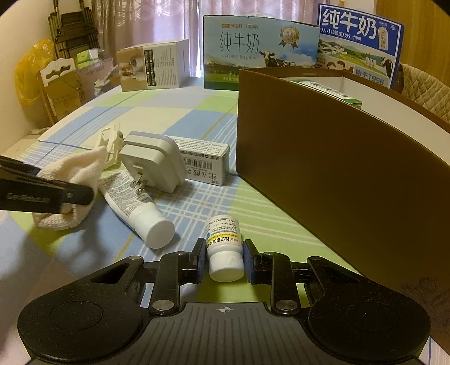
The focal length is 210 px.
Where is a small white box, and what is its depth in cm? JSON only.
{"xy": [205, 159], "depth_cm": 21.4}
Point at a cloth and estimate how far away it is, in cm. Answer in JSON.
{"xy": [83, 168], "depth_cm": 17.1}
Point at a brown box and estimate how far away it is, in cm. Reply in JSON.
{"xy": [366, 181], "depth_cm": 11.6}
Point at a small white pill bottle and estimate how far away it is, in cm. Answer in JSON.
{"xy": [224, 241], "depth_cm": 13.0}
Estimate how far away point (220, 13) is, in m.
1.017
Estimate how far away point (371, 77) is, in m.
0.350
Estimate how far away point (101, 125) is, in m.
0.354
